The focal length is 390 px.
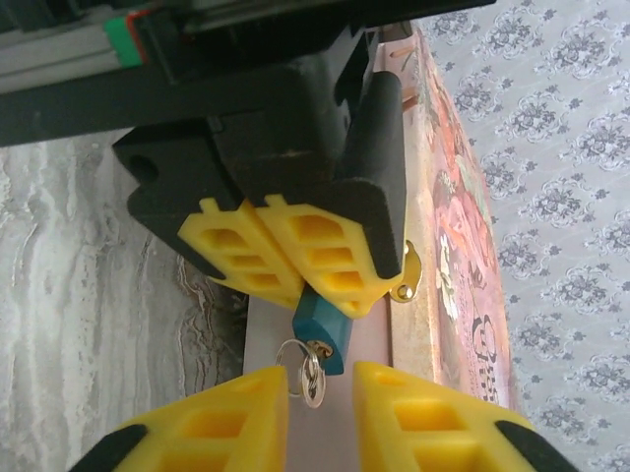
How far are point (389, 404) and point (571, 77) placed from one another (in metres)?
0.550

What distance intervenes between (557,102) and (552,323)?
28.9 centimetres

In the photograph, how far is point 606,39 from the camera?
1.464ft

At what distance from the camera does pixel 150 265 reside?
17.4 centimetres

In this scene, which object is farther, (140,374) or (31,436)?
(140,374)

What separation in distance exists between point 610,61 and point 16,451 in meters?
0.613

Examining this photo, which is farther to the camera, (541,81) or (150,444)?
(541,81)

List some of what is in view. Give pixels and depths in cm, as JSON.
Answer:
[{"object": "padlock", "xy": [320, 332], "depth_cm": 10.4}, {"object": "little silver key", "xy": [313, 379], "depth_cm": 10.9}]

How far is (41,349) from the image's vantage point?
0.449 ft

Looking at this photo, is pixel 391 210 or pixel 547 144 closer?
pixel 391 210

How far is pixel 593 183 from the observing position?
1.542ft

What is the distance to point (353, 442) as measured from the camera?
122mm

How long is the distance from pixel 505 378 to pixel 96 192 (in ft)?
0.820

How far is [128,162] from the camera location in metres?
0.072

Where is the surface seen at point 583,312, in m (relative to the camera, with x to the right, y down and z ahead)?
(0.346, 0.098, 0.493)

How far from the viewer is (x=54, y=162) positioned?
0.154m

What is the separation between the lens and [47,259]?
0.474 feet

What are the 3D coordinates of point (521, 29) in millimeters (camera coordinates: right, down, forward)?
(267, -269, 496)
